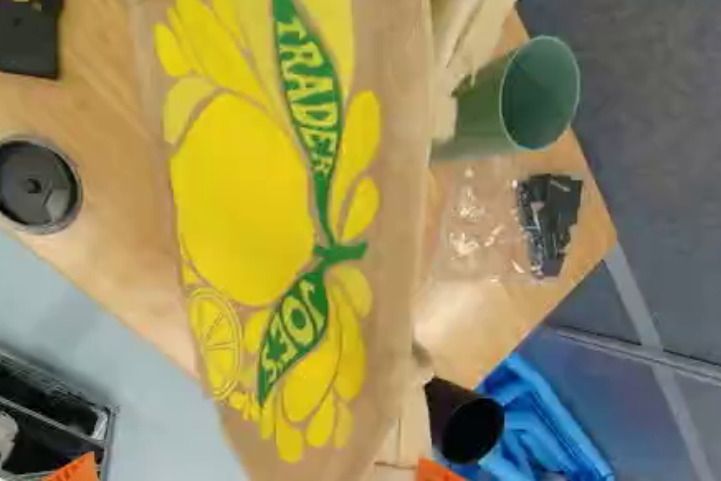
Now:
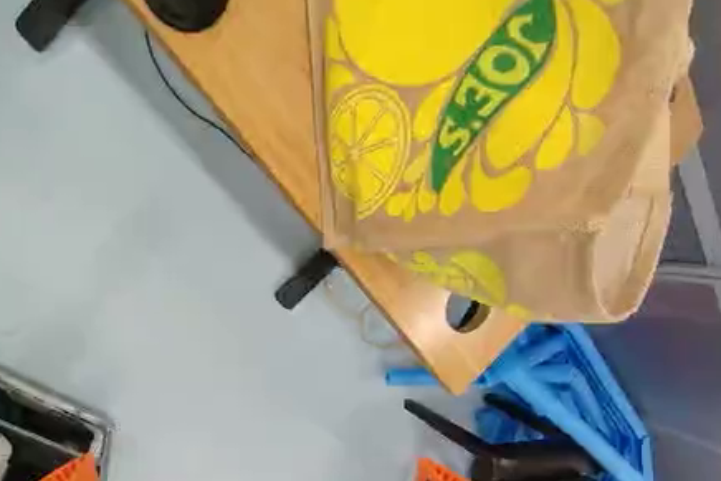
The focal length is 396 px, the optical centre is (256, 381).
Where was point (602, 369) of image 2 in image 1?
[561, 414]
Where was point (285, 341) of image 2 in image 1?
hidden
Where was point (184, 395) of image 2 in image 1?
[143, 445]
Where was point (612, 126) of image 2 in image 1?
[355, 433]
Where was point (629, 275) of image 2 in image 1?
out of view
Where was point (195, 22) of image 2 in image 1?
[48, 224]
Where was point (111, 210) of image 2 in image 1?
[61, 278]
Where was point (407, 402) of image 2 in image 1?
hidden
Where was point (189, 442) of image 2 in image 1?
out of view
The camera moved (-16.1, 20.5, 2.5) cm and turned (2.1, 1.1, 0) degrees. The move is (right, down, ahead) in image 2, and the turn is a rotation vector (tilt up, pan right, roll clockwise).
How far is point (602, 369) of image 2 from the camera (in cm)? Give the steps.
Same point in image 1: (561, 414)
Lens distortion: small
With the camera's turn undone = (561, 414) rotated by (-2.1, -1.1, 0) degrees = (550, 428)
Shift in y = 428 − 369 = 59 px
Pixels from centre = 428 − 381 = 47 px
Depth = (focal length × move down − pixels from centre × move ahead) / shift = (396 × 20.5 − 47 × 2.5) / 59 = (8118 − 117.5) / 59 = 8000.5 / 59 = 135.6 cm
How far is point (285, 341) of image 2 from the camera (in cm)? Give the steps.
Same point in image 1: hidden, so can't triangulate
Depth by eye ≈ 126.2 cm
